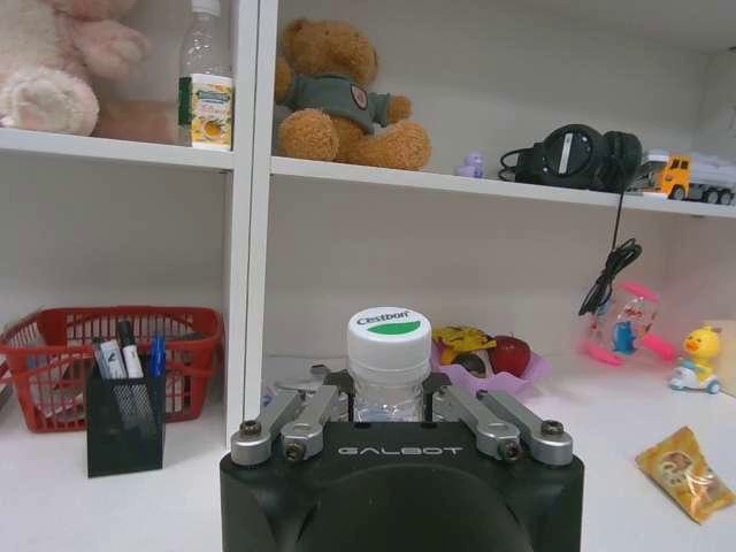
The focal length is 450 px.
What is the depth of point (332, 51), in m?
0.609
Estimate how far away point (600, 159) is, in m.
0.648
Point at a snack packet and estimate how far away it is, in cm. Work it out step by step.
Location: (683, 466)
Edge pixels: (664, 494), (709, 463)
Size in the image = √((709 − 664)² + (494 − 463)²) = 55 px
Actual size ≈ 6.2 cm
Depth = focal length × actual size / size in the image = 450 × 6.2 / 55 = 50.7 cm
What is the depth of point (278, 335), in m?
0.780
